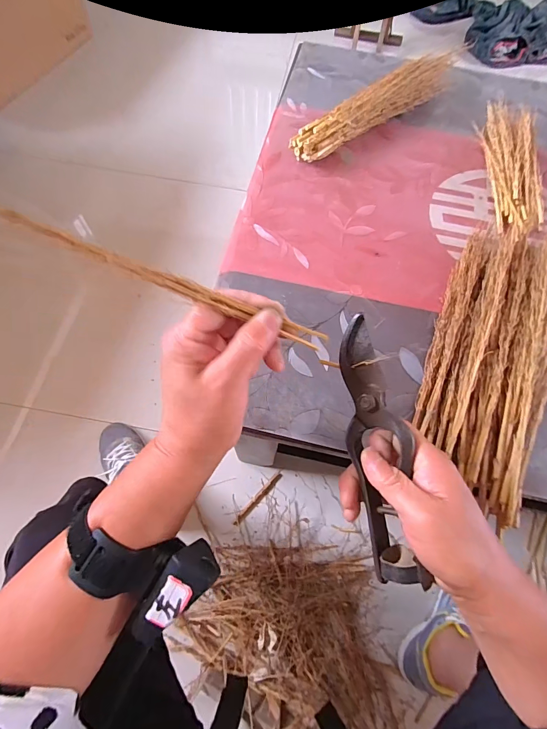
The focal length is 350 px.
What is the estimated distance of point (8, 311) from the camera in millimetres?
1472

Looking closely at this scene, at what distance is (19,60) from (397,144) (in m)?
1.399

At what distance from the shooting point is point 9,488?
164.1 centimetres

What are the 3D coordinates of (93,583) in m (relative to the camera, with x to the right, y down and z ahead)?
(-0.115, 0.140, 0.226)

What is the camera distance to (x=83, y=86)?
1.358 metres

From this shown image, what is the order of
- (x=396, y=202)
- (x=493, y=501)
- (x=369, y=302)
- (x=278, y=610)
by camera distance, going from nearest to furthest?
(x=493, y=501), (x=369, y=302), (x=396, y=202), (x=278, y=610)

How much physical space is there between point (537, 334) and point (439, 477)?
22.4 cm

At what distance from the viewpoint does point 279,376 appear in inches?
14.14

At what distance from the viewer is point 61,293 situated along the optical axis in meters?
1.754

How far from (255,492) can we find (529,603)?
59.2cm

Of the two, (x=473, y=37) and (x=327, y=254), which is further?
(x=473, y=37)

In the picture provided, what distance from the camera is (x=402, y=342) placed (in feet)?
1.244

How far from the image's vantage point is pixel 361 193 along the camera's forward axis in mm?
463

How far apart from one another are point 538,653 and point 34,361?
195.4 centimetres

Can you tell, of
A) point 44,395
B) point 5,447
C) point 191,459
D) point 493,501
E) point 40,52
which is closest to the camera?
point 191,459

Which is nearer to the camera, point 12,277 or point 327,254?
point 327,254

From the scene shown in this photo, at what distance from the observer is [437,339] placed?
375mm

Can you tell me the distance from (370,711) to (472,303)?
0.711 m

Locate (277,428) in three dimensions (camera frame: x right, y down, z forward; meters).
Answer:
(0.003, 0.061, 0.336)

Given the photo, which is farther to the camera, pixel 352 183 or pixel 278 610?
pixel 278 610

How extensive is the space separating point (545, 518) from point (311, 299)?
762 millimetres

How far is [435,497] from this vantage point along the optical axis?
0.736ft

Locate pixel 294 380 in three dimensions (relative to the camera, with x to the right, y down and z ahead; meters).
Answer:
(0.022, 0.016, 0.357)
